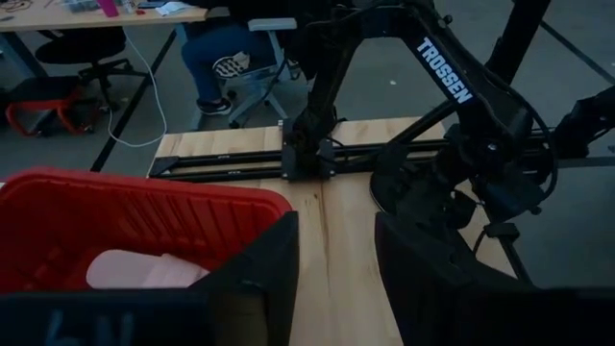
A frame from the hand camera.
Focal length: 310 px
pixel (258, 216) vs pixel (270, 52) farther = pixel (270, 52)
pixel (341, 92) vs pixel (141, 48) farther = pixel (141, 48)
pixel (44, 134) vs pixel (238, 65) farther = pixel (44, 134)
lens-to-pixel (354, 72) distance (m) = 2.62
direct distance pixel (354, 72)–pixel (258, 216) (m) = 2.39
